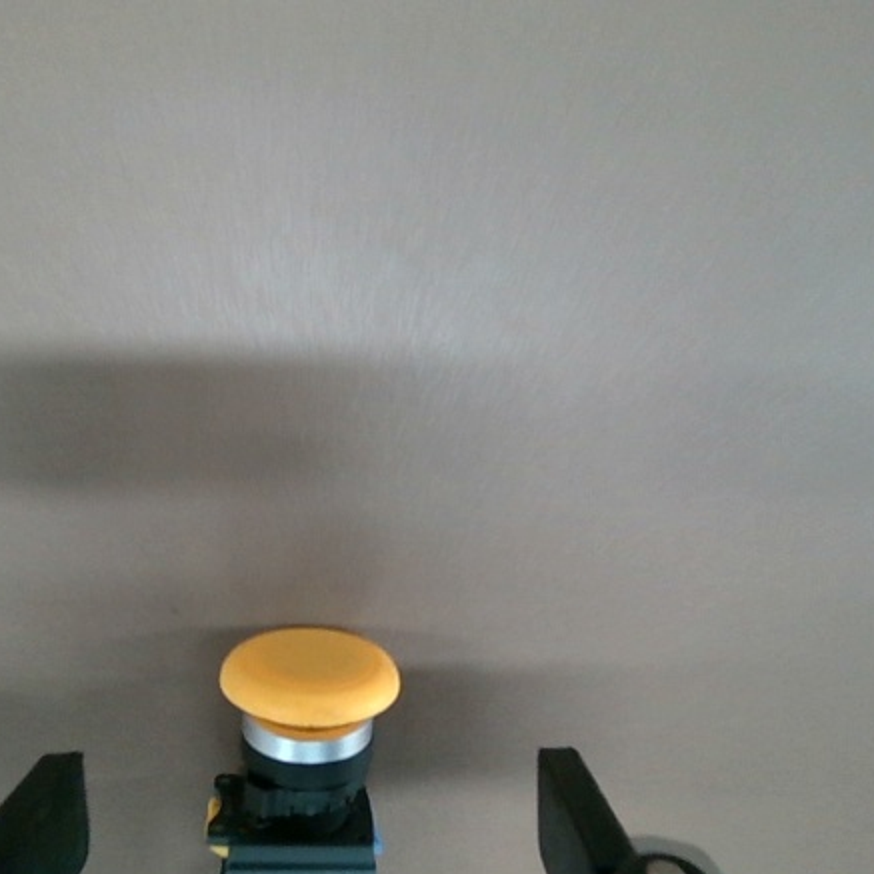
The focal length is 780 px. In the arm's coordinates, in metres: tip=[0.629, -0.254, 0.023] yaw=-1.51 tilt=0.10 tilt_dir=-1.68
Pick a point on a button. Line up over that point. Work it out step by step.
Button: pixel (303, 769)
Where the gripper would land: (311, 764)
Error right in the picture: about -0.002 m
Error up in the picture: about 0.002 m
Picture right, in the arm's axes = (cos(yaw), sin(yaw)) = (cos(-1.51), sin(-1.51)) = (0.061, -0.998)
Picture up, in the arm's axes = (-sin(yaw), cos(yaw)) = (0.998, 0.061)
Move = error right * picture right + error up * picture up = -0.002 * (0.061, -0.998) + 0.002 * (0.998, 0.061) = (0.002, 0.002) m
Goal = tip + move = (0.629, -0.254) + (0.002, 0.002) = (0.631, -0.252) m
Length of the move = sqrt(0.002^2 + 0.002^2) = 0.003 m
Lined up to begin with (within 0.02 m)? 0.003 < 0.02, so yes
